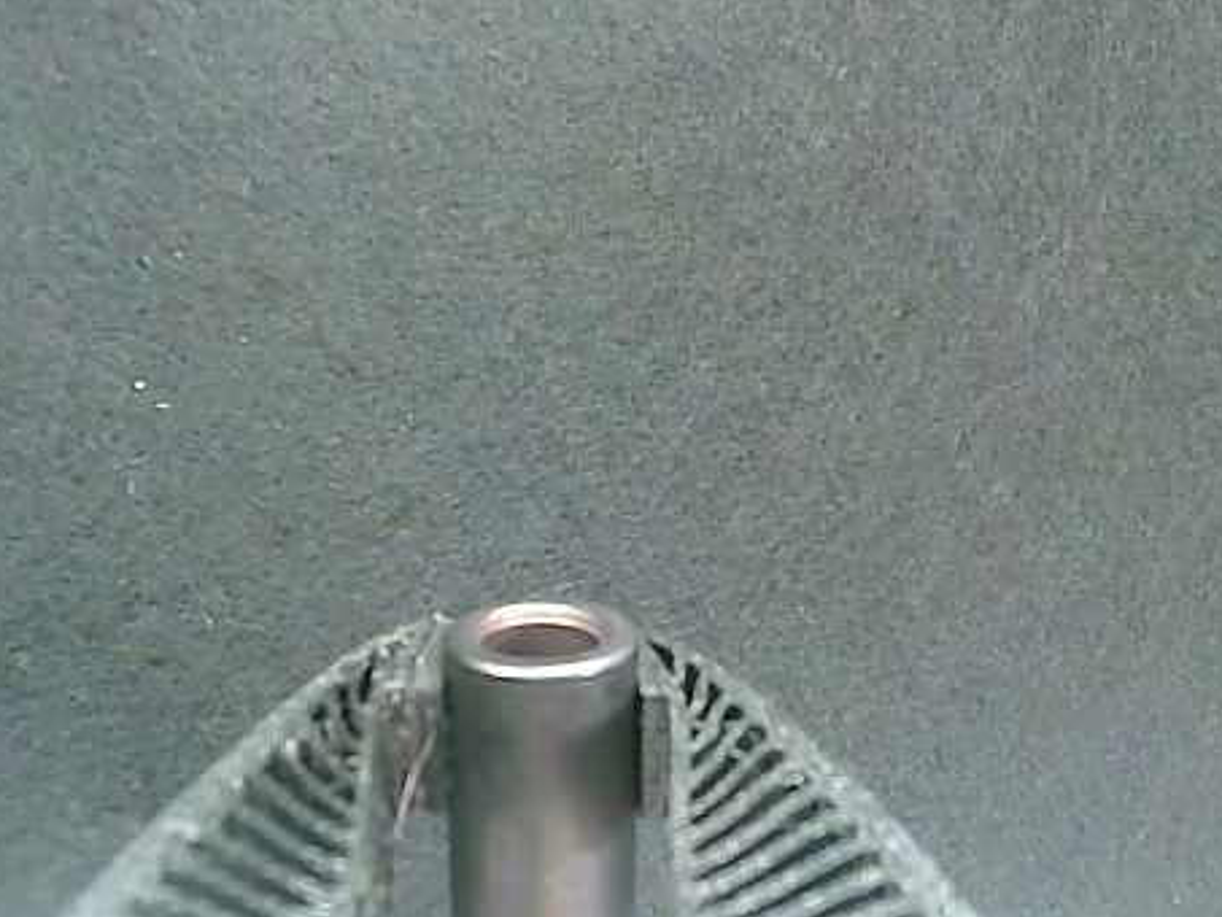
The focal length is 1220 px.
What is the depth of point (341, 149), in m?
0.191
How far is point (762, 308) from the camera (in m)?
0.215
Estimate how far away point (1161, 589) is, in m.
0.237
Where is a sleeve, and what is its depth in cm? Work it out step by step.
Pixel: (540, 848)
Edge pixels: (446, 807), (640, 807)
Size in pixels = 640 - 446 = 194 px
Actual size: about 2.0 cm
Distance from the camera = focal length * actual size / size in pixels = 1220 * 2.0 / 194 = 12.6 cm
